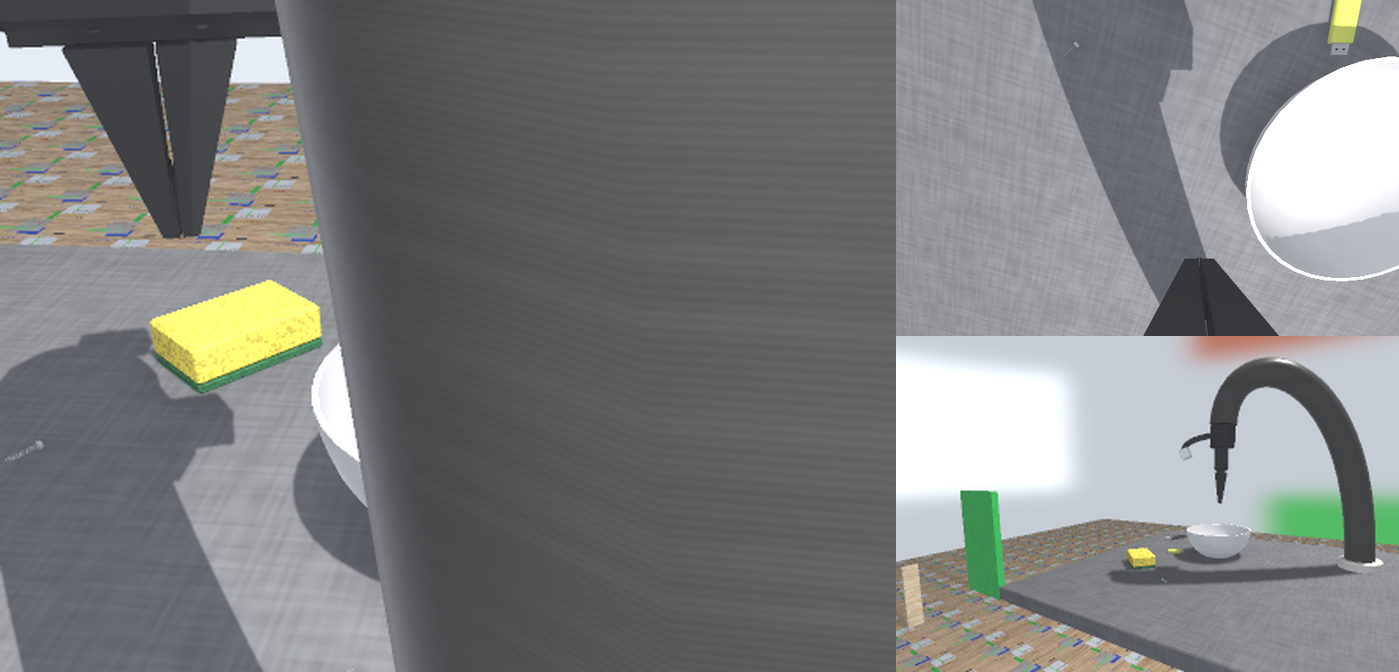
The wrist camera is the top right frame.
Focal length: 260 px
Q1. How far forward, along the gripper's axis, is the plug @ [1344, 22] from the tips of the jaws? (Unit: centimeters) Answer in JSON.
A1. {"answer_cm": 15.5}

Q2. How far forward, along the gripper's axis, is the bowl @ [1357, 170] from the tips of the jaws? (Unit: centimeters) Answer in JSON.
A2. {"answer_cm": 15.3}

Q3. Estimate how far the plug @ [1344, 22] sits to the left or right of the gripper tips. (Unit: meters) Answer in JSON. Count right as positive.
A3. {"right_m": 0.128}

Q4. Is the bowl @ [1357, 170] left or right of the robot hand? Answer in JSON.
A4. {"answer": "right"}

